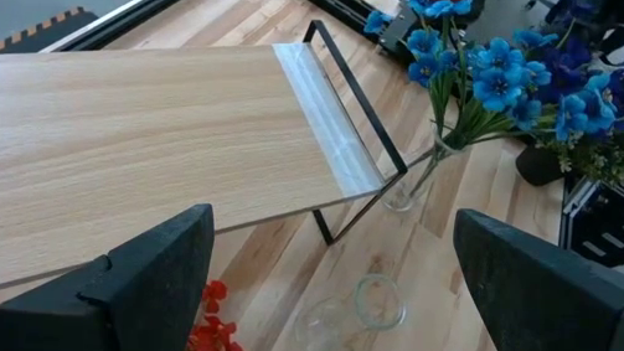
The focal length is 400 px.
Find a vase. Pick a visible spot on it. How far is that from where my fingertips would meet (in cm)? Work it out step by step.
Where the fingertips would meet: at (341, 228), depth ≈ 11.0 cm
Vase: at (537, 161), depth ≈ 66.8 cm
Ahead = object depth − fingertip depth = 66.8 − 11.0 = 55.8 cm
Right of the fingertips ≈ 38.1 cm
Down from the fingertips ≈ -1.3 cm
Distance = √(ahead² + right² + down²) = √(55.8² + 38.1² + (-1.3)²) = 67.6 cm
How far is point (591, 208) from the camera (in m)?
0.766
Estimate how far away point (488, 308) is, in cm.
10.1
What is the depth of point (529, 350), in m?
0.085
